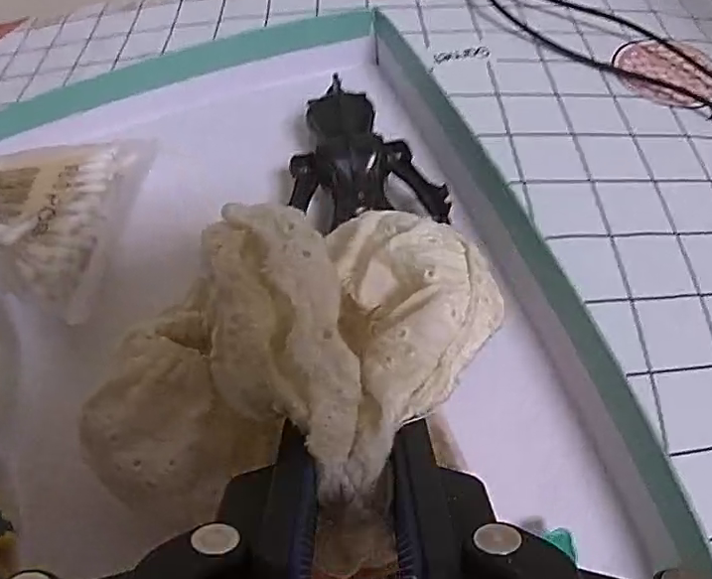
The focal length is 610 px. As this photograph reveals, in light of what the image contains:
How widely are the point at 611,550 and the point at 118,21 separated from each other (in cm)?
37.6

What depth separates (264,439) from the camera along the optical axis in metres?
0.112

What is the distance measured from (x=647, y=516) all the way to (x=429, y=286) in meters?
0.094

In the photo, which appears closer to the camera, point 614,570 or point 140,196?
point 614,570

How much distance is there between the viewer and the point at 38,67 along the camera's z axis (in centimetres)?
31.8

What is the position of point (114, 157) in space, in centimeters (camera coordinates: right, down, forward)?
(-9.3, -5.0, 21.9)

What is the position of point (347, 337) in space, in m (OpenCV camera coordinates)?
(-0.002, 0.009, 0.111)

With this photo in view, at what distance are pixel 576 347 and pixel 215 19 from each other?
0.276 metres

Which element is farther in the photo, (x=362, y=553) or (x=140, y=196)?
(x=140, y=196)

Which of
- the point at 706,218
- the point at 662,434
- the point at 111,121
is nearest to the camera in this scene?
the point at 662,434

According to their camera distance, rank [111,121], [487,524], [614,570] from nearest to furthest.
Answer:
[487,524] → [614,570] → [111,121]

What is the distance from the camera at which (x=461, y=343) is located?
0.113 m

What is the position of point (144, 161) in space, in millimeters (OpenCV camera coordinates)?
(-84, -50, 228)

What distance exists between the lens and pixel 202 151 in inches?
9.87

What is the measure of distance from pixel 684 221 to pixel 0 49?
0.413 meters

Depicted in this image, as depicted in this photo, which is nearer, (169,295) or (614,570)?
(614,570)

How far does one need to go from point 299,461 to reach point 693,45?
12.73 inches

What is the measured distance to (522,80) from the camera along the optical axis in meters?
0.272

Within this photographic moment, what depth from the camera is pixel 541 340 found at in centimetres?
18.8

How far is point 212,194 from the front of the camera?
235 millimetres

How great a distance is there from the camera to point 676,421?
0.560 feet

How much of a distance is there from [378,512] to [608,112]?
0.740 feet

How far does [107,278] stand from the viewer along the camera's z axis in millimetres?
213
